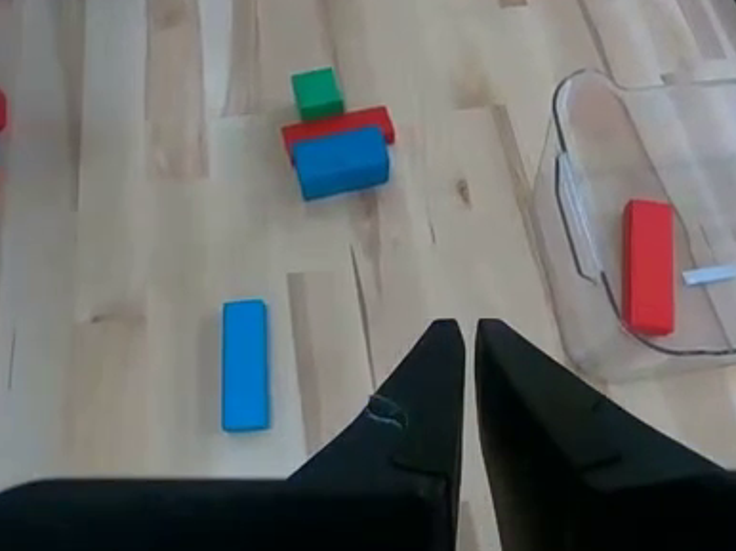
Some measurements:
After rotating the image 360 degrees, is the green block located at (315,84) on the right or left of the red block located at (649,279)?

left

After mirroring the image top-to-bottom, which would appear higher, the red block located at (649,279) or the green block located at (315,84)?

the red block

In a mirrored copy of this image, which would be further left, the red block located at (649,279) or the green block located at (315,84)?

the red block

